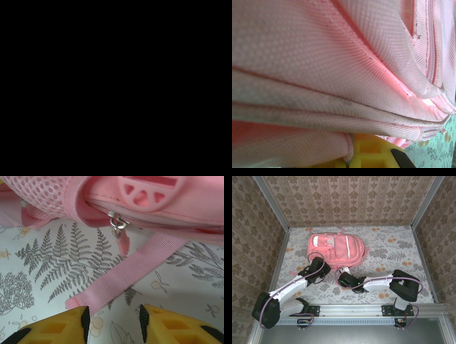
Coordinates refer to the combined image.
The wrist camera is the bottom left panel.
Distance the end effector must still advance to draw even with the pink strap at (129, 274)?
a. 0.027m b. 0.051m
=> b.
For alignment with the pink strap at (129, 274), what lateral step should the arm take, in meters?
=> 0.016m to the right
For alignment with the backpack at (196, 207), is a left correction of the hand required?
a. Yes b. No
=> b.
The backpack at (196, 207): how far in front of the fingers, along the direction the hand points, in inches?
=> 0.2in
